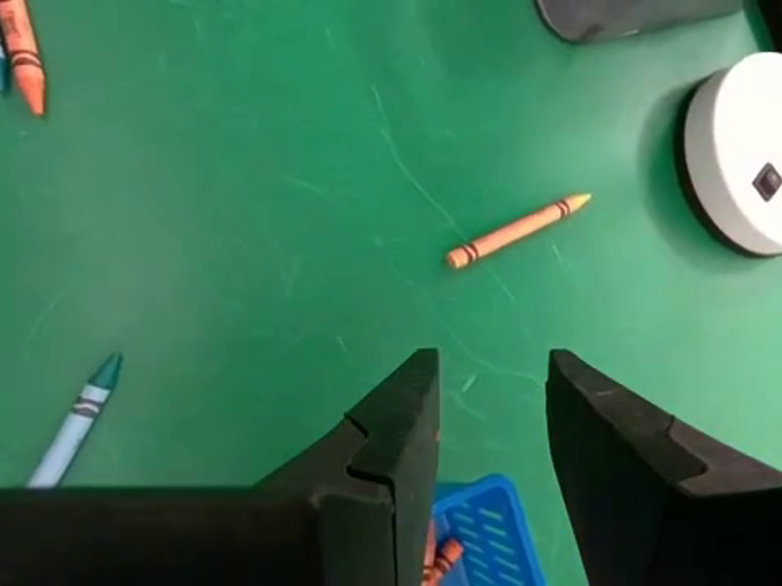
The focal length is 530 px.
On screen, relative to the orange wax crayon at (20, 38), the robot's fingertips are lower.
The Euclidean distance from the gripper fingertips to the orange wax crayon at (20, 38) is 0.232 m.
